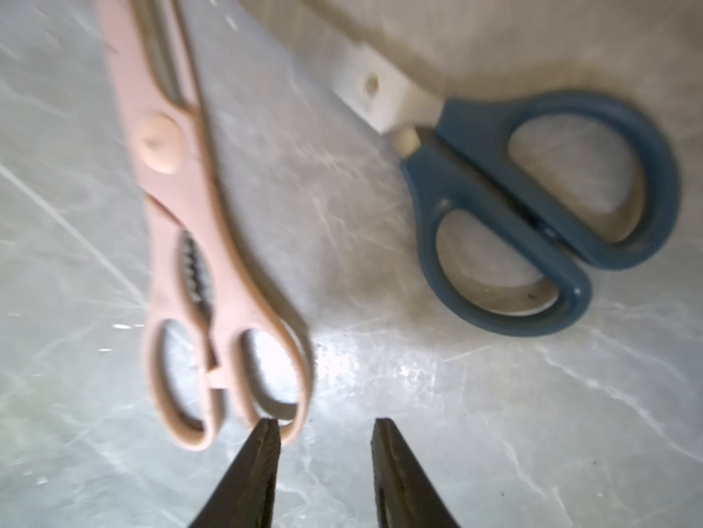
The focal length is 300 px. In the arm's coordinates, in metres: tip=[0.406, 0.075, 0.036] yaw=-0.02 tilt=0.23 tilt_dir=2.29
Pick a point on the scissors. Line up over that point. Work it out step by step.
Scissors: at (449, 138)
Going straight down, the gripper lands at: (330, 371)
Offset right in the picture ≈ 0.034 m
Offset up in the picture ≈ 0.085 m
Picture right, in the arm's axes = (cos(yaw), sin(yaw)) = (cos(-0.02), sin(-0.02)) = (1.000, -0.020)
Picture up, in the arm's axes = (-sin(yaw), cos(yaw)) = (0.020, 1.000)
Move = offset right * picture right + offset up * picture up = 0.034 * (1.000, -0.020) + 0.085 * (0.020, 1.000) = (0.036, 0.084) m
Target = tip + move = (0.406, 0.075) + (0.036, 0.084) = (0.442, 0.159) m
Distance to move = sqrt(0.036^2 + 0.084^2) = 0.091 m
Lined up already (within 0.02 m)? 0.091 >= 0.02, so no
